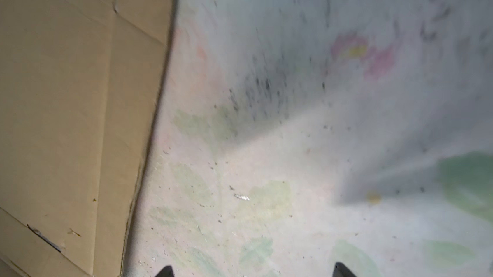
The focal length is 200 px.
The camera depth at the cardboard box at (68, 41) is 146 mm.
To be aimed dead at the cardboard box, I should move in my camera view up.
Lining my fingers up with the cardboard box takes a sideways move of 133 mm to the left.
